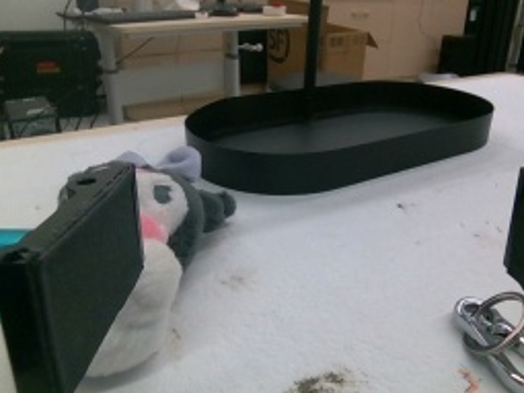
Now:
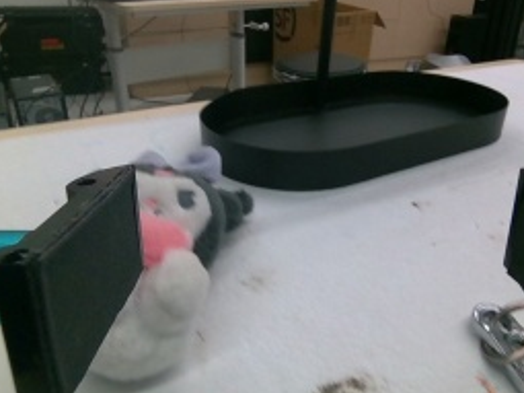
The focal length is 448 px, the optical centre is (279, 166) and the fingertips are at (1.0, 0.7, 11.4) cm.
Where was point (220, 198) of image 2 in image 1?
[200, 198]
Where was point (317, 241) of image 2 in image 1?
[300, 242]
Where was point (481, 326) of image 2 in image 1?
[464, 319]
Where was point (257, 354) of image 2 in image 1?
[234, 351]
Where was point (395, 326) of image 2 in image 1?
[376, 321]
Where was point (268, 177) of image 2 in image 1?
[252, 182]
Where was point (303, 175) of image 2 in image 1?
[288, 180]
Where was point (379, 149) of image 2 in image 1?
[366, 153]
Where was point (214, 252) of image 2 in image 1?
[193, 250]
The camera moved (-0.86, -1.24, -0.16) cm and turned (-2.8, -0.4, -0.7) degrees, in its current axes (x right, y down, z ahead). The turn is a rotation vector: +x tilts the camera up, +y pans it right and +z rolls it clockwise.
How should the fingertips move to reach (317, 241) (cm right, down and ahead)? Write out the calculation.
Same point in image 1: (300, 242)
Lens distortion: small
Without the rotation = (300, 242) rotated by (2.8, 0.4, 0.7) degrees = (302, 220)
Shift in y = 220 - 241 = -21 px
Pixels from centre = 220 - 166 = 54 px
Depth = (focal length * move down - pixels from centre * move ahead) / shift = (448 * (-1.24) - 54 * (-0.16)) / (-21) = (-555.52 - (-8.64)) / (-21) = -546.88 / (-21) = 26.0 cm
Right of the camera = (x - centre x) * depth / focal length = (317 - 279) * 26.0 / 448 = 2.2 cm
Down from the camera = (y - centre y) * depth / focal length = (241 - 166) * 26.0 / 448 = 4.4 cm
From the fingertips = (right, down, depth) - fingertips = (2.2, 4.4, 26.0) - (1.0, 0.7, 11.4) = (1.2, 3.7, 14.6) cm
Between the fingers? no
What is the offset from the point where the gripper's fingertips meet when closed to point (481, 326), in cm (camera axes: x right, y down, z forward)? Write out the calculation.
Same point in image 1: (464, 319)
Lens distortion: small
Without the rotation = (464, 319) rotated by (2.8, 0.4, 0.7) degrees = (463, 298)
Shift in y = 298 - 326 = -28 px
Pixels from centre = 298 - 166 = 132 px
Depth = (focal length * move down - pixels from centre * move ahead) / shift = (448 * (-1.24) - 132 * (-0.16)) / (-28) = (-555.52 - (-21.12)) / (-28) = -534.4 / (-28) = 19.1 cm
Right of the camera = (x - centre x) * depth / focal length = (481 - 279) * 19.1 / 448 = 8.6 cm
Down from the camera = (y - centre y) * depth / focal length = (326 - 166) * 19.1 / 448 = 6.8 cm
From the fingertips = (right, down, depth) - fingertips = (8.6, 6.8, 19.1) - (1.0, 0.7, 11.4) = (7.6, 6.1, 7.7) cm
Between the fingers? no
